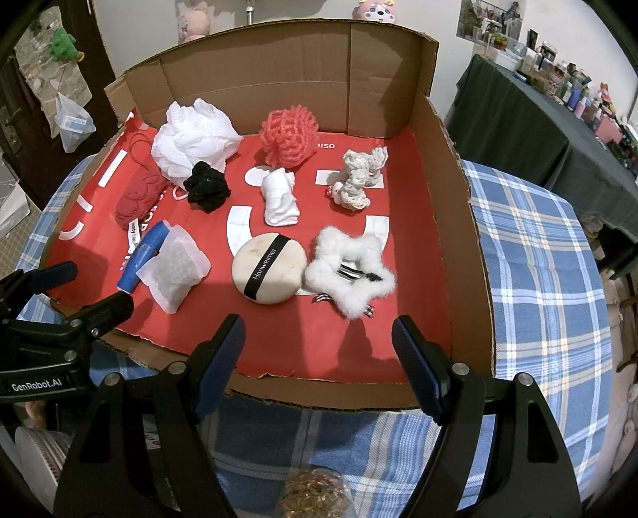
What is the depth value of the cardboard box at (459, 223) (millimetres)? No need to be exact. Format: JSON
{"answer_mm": 125}

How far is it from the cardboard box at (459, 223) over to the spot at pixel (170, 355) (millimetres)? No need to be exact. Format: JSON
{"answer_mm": 197}

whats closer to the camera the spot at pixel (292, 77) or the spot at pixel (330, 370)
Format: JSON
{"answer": "spot at pixel (330, 370)"}

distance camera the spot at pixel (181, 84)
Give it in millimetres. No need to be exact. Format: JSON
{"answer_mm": 205}

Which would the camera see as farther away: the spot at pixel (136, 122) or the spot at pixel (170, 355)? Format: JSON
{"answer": "spot at pixel (136, 122)"}

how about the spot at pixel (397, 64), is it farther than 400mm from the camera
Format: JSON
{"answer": false}

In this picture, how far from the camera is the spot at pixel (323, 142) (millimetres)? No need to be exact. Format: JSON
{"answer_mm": 256}

